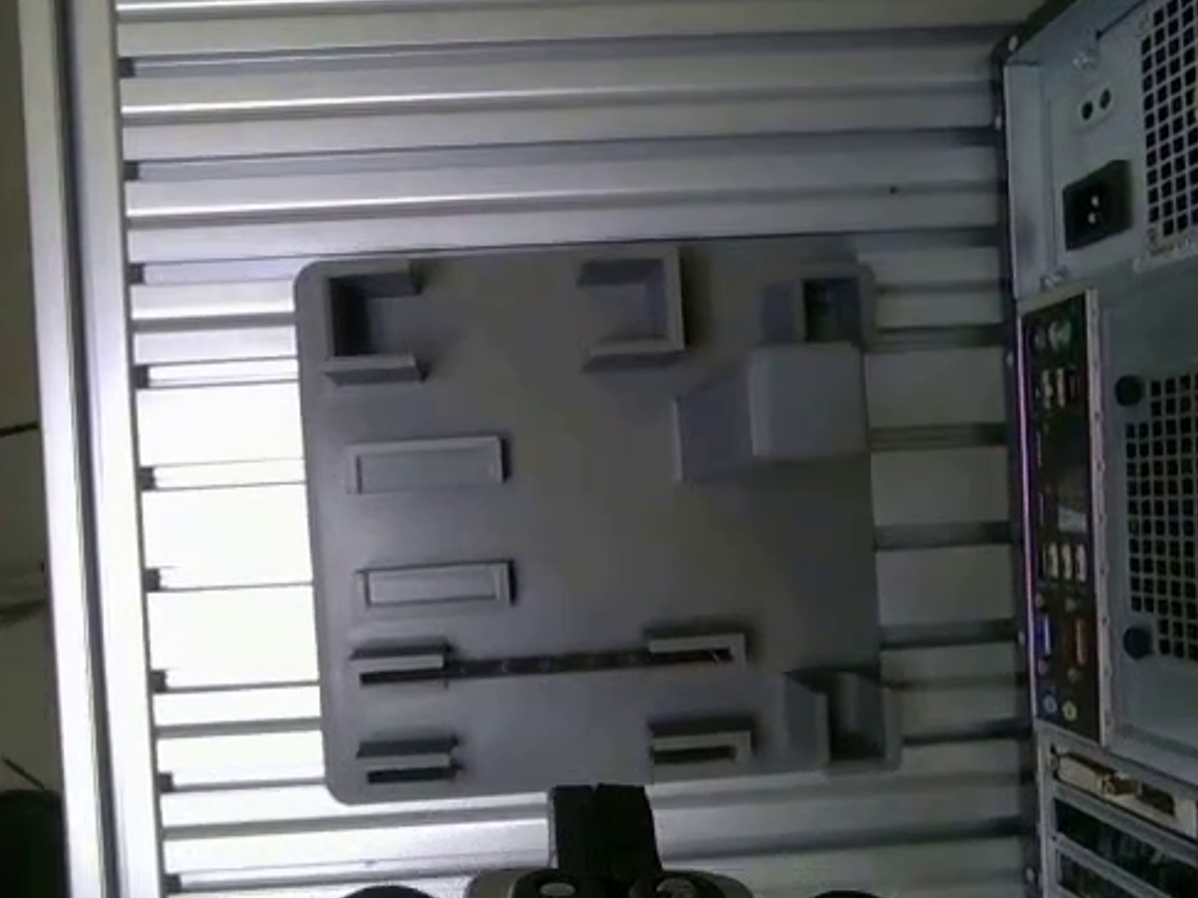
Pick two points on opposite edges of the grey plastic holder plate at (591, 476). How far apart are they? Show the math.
True size ≈ 21.4 cm
Edges: (314, 533), (869, 501)
Apparent size = sqrt((869 - 314)^2 + (533 - 501)^2) = 556 px
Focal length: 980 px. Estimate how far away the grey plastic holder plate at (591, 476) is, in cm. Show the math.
Distance from the camera = focal length * true size / apparent size = 980 * 21.4 / 556 = 37.7 cm
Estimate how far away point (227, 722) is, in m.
0.377
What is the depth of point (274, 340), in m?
0.375
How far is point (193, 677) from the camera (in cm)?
37.7
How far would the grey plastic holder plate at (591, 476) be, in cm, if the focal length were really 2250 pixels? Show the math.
Distance from the camera = focal length * true size / apparent size = 2250 * 21.4 / 556 = 86.6 cm
